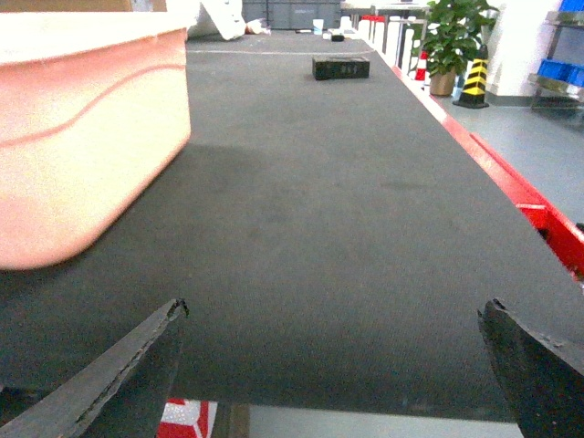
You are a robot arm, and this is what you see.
<question>How far is the point at x=234, y=226 away from the point at x=509, y=370? [centimetres]</question>
<answer>Measured in 3D, the distance from the point at x=234, y=226 to the point at x=509, y=370 is 25.0 cm.</answer>
<question>Find out if the point at x=108, y=397 is farther than 9 cm from the camera</question>
<answer>No</answer>
<question>For the point at x=234, y=226 and the point at x=509, y=370, whose distance to the camera is larger?</question>
<answer>Comparing the point at x=509, y=370 and the point at x=234, y=226, the more distant object is the point at x=234, y=226.</answer>
<question>What's the depth of the point at x=86, y=213 in this frame? [centimetres]</question>
<answer>Seen from the camera, the point at x=86, y=213 lies at a depth of 26.0 cm.</answer>
<question>Depth to the point at x=309, y=271, please. [centimetres]</question>
<answer>From the viewpoint of this photo, the point at x=309, y=271 is 26.4 cm away.</answer>
